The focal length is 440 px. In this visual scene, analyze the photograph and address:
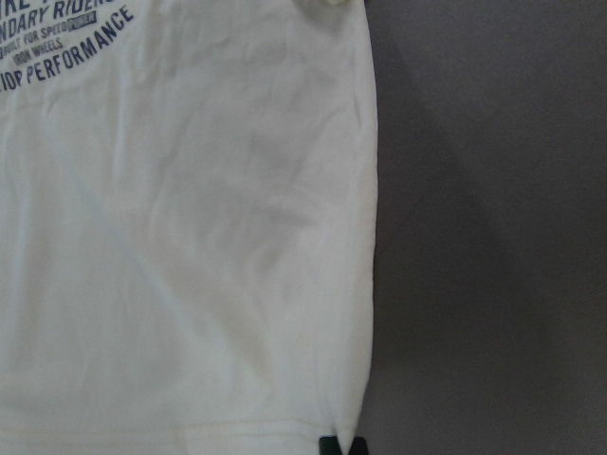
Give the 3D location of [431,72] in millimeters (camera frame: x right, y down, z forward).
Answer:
(58, -71, 203)

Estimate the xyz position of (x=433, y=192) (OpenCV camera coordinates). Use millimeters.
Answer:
(60, -15, 203)

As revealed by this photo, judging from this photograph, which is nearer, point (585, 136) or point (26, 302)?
point (585, 136)

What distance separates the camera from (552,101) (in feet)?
0.621

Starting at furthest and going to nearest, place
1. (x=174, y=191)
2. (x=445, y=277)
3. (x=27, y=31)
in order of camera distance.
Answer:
(x=27, y=31) > (x=174, y=191) > (x=445, y=277)

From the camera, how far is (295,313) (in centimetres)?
22.0

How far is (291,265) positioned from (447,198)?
0.267ft

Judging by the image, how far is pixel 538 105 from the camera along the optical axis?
19.1 cm

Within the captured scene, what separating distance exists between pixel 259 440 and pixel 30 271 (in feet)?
0.552

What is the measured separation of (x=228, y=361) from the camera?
23.2cm

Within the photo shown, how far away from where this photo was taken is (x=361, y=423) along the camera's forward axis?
0.215m

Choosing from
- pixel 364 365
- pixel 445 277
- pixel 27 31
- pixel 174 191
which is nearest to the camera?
pixel 364 365

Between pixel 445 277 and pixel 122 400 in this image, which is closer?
pixel 445 277

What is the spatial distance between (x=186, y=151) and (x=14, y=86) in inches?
4.91

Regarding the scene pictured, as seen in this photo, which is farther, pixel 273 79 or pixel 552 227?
pixel 273 79

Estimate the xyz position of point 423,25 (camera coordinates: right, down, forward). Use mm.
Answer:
(55, -93, 203)

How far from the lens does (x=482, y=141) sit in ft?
0.648

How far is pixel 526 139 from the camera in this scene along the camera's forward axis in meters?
0.193

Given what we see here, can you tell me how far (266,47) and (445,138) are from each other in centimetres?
9.9

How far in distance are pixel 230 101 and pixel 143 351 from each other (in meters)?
0.145

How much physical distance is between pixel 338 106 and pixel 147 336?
0.161 m

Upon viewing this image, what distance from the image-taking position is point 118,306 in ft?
0.814

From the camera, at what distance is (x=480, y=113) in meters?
0.197
